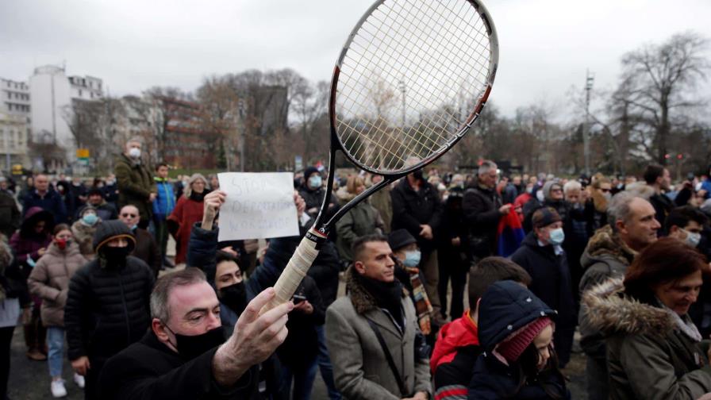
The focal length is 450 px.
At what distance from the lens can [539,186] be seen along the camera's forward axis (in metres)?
13.9

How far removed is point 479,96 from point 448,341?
52.8 inches

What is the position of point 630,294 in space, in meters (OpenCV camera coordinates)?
(1.52, 0.53, 2.48)

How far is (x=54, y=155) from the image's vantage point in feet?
221

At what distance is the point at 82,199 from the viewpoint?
42.6 feet

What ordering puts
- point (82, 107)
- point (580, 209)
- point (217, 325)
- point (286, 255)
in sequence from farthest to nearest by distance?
point (82, 107)
point (580, 209)
point (286, 255)
point (217, 325)

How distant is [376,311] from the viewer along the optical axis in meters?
3.05

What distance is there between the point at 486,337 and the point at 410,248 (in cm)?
228

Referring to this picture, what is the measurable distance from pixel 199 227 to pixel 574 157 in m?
58.0

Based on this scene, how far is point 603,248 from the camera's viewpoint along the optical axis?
3445mm

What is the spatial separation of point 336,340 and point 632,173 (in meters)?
53.8

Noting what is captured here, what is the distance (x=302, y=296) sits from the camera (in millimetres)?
3395

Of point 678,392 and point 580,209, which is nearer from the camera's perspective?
point 678,392

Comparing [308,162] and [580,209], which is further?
[308,162]

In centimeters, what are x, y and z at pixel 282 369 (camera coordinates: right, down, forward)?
(-57, 134, 354)

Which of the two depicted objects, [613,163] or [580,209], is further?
[613,163]

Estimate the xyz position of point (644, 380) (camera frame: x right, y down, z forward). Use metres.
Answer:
(1.43, 0.89, 2.21)

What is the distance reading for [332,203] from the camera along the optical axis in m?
6.21

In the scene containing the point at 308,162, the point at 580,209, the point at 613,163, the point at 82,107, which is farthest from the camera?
the point at 82,107

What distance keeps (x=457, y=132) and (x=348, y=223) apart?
13.2ft

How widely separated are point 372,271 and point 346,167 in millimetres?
25863

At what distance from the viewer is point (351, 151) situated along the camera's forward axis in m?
1.79

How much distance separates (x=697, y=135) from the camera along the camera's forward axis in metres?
39.8
